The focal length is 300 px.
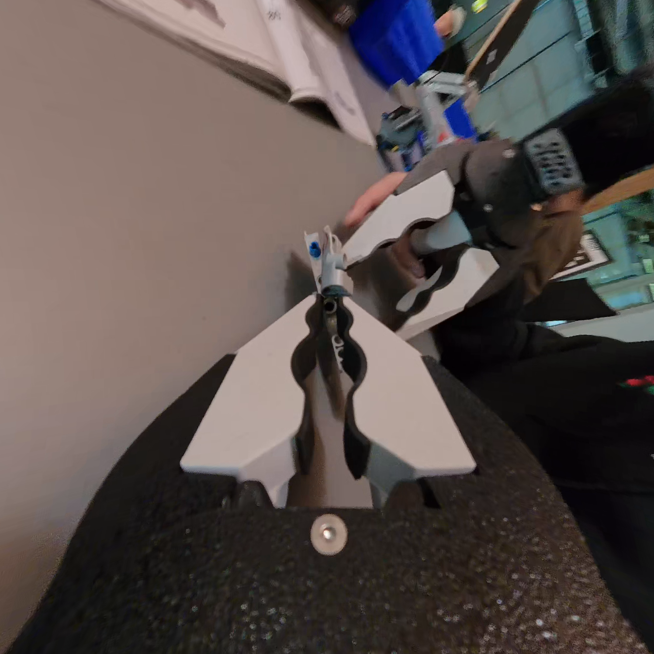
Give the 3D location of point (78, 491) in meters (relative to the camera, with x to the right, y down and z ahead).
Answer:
(-0.067, 0.044, 0.080)

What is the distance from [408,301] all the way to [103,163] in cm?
17.4

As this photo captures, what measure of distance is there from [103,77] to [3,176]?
65mm

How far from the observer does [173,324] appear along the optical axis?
0.375 feet

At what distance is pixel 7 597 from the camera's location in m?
0.07

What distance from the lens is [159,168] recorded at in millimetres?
129

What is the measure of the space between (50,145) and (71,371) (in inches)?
2.96

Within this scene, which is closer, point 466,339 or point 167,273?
point 167,273

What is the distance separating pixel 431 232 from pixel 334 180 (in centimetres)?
10.2

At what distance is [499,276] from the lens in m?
0.20

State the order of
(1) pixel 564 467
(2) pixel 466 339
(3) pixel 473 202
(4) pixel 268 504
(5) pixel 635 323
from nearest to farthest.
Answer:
(4) pixel 268 504 < (3) pixel 473 202 < (1) pixel 564 467 < (2) pixel 466 339 < (5) pixel 635 323

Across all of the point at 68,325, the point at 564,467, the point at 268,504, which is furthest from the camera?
the point at 564,467

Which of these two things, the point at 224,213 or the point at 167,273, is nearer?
the point at 167,273

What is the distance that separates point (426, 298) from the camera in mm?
186

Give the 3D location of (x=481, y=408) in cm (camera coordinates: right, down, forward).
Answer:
(4.1, 2.1, 7.8)

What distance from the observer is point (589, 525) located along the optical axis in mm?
187

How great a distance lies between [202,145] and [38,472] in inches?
5.90

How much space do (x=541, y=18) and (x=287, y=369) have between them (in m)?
7.65

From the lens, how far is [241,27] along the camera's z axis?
19.3cm

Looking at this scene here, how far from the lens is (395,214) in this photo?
0.587ft

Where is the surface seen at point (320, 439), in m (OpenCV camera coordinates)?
(-0.003, 0.060, 0.158)

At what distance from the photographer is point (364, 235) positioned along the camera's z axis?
0.17m

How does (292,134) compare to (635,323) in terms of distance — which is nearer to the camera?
(292,134)
